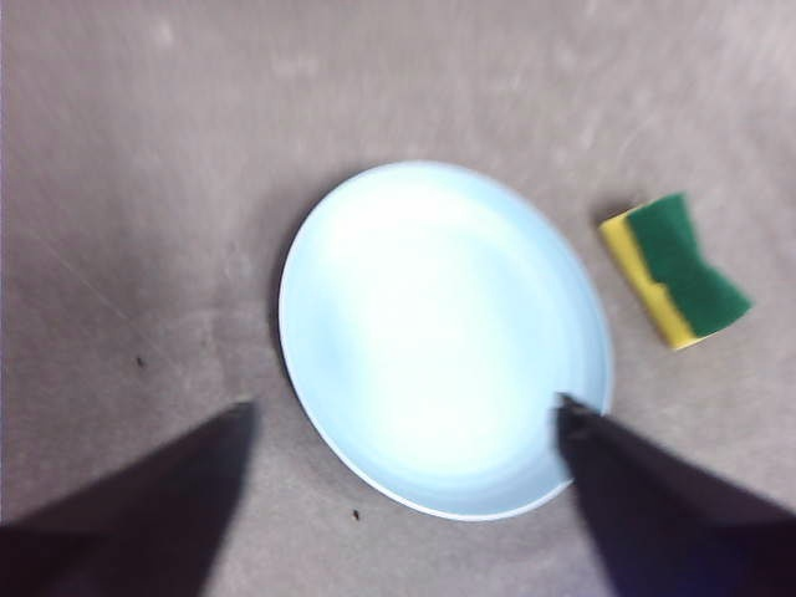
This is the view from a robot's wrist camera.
From the camera's perspective, if the gripper moves sideways to knock the sponge aside, is the gripper side farthest from the sponge its left or right?
Left
Which side edge, left or right, would the sponge leave the frame through if it took the shortest horizontal path out?
Right
